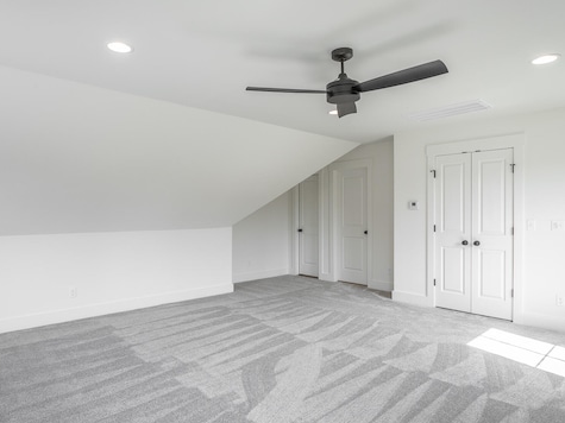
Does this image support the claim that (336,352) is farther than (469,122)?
No

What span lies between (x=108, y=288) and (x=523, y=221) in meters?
5.25

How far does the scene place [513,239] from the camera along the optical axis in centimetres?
451

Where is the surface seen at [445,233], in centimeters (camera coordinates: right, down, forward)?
(219, 30, 506)

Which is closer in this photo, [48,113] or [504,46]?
[504,46]

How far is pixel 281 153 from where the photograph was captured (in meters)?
5.03

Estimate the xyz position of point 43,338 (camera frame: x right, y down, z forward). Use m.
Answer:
(-2.57, 1.36, 3.84)

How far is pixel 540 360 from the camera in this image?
3404 millimetres

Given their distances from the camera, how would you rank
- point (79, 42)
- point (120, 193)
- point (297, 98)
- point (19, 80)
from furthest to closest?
point (120, 193), point (297, 98), point (19, 80), point (79, 42)

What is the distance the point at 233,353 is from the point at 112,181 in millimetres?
2327

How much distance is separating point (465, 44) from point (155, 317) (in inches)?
169

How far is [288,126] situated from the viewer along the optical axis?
4545 millimetres

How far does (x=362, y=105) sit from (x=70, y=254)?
3932 millimetres

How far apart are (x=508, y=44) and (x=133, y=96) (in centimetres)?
298

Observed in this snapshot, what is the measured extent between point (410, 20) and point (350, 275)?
203 inches

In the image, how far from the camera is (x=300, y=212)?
772 cm

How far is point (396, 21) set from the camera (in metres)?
2.20

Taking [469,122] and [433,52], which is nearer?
[433,52]

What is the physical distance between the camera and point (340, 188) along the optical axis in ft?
22.6

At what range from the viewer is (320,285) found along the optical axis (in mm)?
6564

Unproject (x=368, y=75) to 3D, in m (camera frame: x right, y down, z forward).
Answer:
(0.69, -1.11, 3.02)

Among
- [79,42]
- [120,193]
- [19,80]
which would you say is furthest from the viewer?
[120,193]

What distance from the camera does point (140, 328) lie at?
4.17 metres
